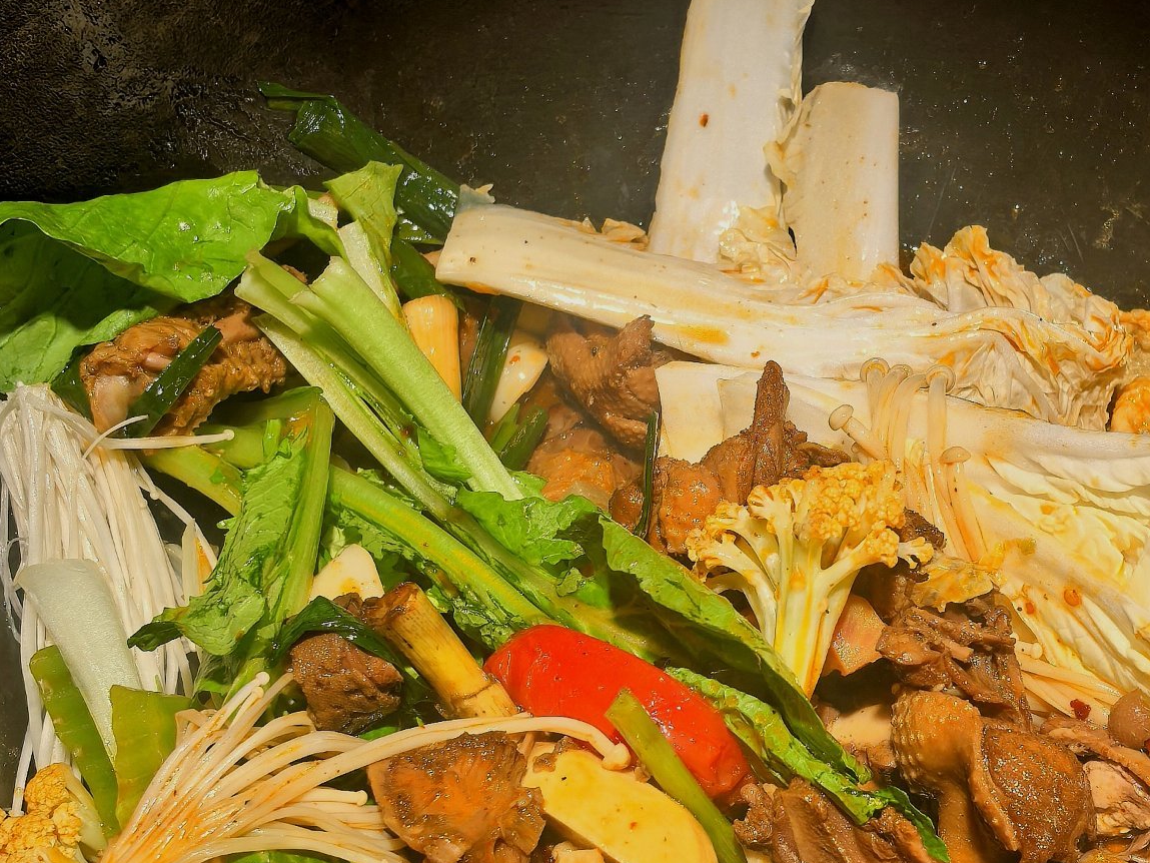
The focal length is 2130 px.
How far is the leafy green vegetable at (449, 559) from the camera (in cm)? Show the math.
Opposite edges: (332, 467), (515, 632)
Actual span ≈ 5.5 cm
Span in the image = √((515 - 332)² + (632 - 467)²) = 246 px
Depth = focal length × actual span / span in the image = 2130 × 5.5 / 246 = 47.6 cm
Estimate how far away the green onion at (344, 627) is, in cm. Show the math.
Opposite edges: (274, 638), (403, 660)
Actual span ≈ 2.9 cm
Span in the image = √((403 - 274)² + (660 - 638)²) = 131 px
Depth = focal length × actual span / span in the image = 2130 × 2.9 / 131 = 47.2 cm
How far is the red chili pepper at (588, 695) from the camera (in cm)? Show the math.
Opposite edges: (493, 653), (750, 771)
Actual span ≈ 6.9 cm
Span in the image = √((750 - 493)² + (771 - 653)²) = 283 px
Depth = focal length × actual span / span in the image = 2130 × 6.9 / 283 = 51.9 cm
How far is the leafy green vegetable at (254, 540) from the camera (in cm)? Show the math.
Opposite edges: (315, 398), (161, 641)
Actual span ≈ 7.4 cm
Span in the image = √((315 - 161)² + (641 - 398)²) = 288 px
Depth = focal length × actual span / span in the image = 2130 × 7.4 / 288 = 54.7 cm
